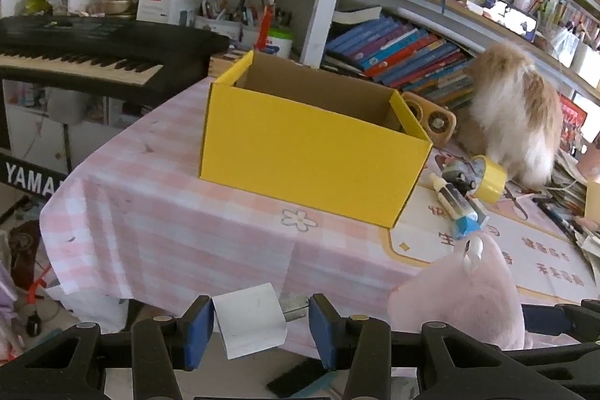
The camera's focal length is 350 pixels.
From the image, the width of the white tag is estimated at 0.026 m.
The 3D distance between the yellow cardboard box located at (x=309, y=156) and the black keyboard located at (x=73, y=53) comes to 0.684 m.
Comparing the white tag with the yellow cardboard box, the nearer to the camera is the white tag.
